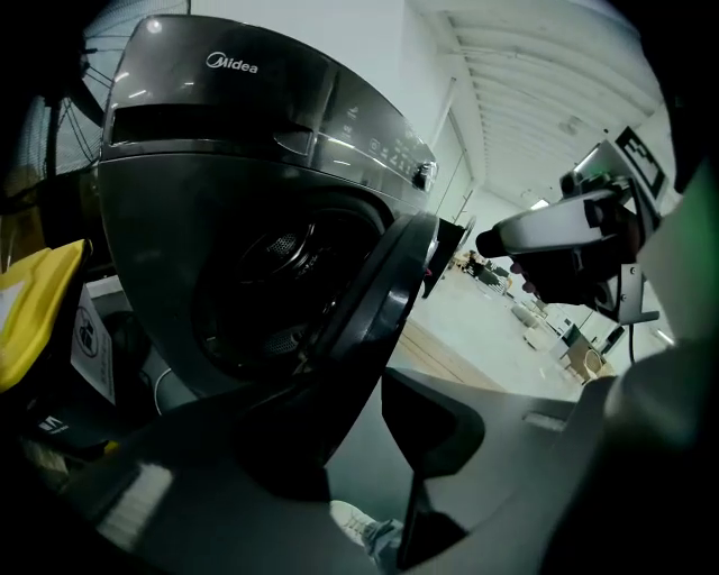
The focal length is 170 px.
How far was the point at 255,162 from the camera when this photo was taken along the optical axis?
121 mm

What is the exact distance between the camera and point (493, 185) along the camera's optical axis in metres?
3.582

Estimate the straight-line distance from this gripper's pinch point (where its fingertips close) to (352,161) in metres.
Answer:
0.227

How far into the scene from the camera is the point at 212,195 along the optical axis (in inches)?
4.45

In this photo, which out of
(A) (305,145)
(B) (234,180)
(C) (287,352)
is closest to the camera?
(B) (234,180)

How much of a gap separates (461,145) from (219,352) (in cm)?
389.2

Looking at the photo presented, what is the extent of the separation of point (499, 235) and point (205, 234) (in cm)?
24.5

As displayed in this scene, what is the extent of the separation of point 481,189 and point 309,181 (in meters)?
6.031

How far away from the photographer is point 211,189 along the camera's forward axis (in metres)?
0.109

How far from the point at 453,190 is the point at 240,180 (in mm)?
4149

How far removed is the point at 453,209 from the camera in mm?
3729

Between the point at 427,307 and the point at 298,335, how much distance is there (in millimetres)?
1865

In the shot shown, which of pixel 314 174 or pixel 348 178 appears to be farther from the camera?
pixel 348 178

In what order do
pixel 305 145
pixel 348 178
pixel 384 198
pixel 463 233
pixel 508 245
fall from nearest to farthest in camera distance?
pixel 508 245 → pixel 305 145 → pixel 348 178 → pixel 384 198 → pixel 463 233

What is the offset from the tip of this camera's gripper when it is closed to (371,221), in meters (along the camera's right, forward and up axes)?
(0.013, 0.163, 0.164)

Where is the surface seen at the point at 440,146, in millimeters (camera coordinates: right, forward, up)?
(1128, 1801, 1947)

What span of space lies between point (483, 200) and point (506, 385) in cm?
505.2

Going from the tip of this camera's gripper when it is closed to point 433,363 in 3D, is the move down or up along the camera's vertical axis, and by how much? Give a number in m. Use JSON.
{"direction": "down", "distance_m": 0.477}

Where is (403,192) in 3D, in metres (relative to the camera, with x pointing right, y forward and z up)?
(0.088, 0.301, 0.186)

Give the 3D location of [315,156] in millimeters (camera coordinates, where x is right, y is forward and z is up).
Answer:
(-47, 154, 142)

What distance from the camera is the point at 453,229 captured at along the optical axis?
5.844 feet

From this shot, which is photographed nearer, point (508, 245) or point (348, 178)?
point (508, 245)

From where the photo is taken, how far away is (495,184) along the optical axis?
11.314ft

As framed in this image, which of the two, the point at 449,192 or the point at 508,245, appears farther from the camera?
the point at 449,192

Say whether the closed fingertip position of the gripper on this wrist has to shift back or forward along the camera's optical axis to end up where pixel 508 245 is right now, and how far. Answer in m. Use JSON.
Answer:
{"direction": "back", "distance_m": 0.023}

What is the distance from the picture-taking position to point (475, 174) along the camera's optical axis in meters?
3.446

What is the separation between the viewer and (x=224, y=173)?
4.28 inches
